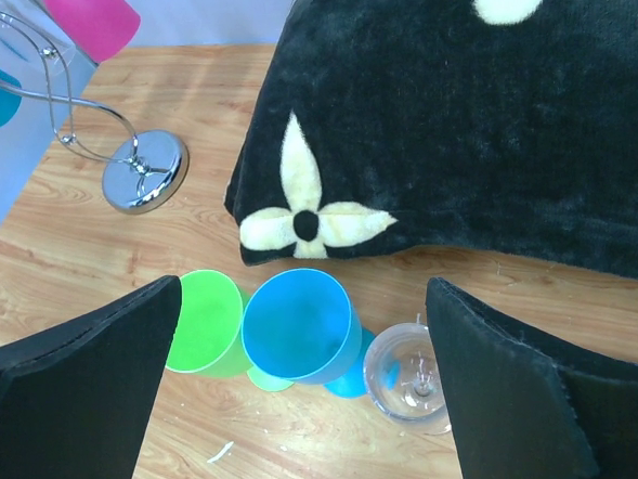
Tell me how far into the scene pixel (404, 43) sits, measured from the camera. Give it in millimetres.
304 mm

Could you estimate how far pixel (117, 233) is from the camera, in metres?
0.631 m

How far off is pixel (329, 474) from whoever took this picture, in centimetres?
40.9 cm

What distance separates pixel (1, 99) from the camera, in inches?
20.4 in

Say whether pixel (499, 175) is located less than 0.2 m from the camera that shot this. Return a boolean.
False

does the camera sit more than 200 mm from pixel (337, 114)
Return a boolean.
True

